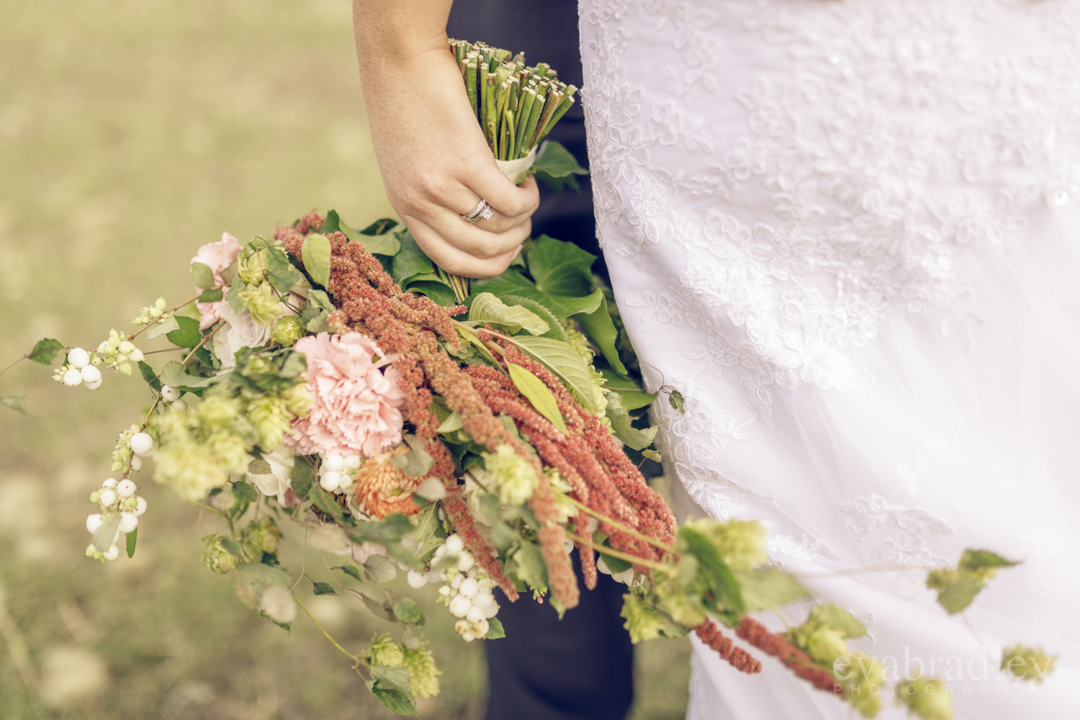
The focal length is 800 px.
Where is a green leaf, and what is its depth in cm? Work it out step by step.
Position in the image: (563, 366)
Opposite edges: (522, 335), (598, 408)
Size in pixels = sqrt((598 - 522)^2 + (408 - 335)^2) = 105 px
Real size ≈ 6.7 cm
Depth = focal length * real size / size in pixels = 800 * 6.7 / 105 = 51.0 cm
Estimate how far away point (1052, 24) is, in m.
0.439
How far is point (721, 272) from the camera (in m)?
0.505
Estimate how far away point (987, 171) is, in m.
0.451
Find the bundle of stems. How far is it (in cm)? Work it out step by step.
Position in the image: (511, 97)
Opposite edges: (459, 40), (546, 135)
Size in pixels = sqrt((546 - 459)^2 + (135 - 40)^2) = 129 px
Real size ≈ 8.8 cm
Depth = focal length * real size / size in pixels = 800 * 8.8 / 129 = 54.6 cm
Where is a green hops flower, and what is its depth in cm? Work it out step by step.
Position in the image: (736, 541)
Opposite edges: (693, 520), (768, 557)
Size in pixels = sqrt((768 - 693)^2 + (557 - 520)^2) = 84 px
Real size ≈ 3.9 cm
Depth = focal length * real size / size in pixels = 800 * 3.9 / 84 = 37.1 cm
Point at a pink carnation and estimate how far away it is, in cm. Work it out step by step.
Position in the image: (349, 396)
Opposite edges: (341, 335), (356, 452)
Size in pixels = sqrt((356 - 341)^2 + (452 - 335)^2) = 118 px
Real size ≈ 6.8 cm
Depth = focal length * real size / size in pixels = 800 * 6.8 / 118 = 46.1 cm
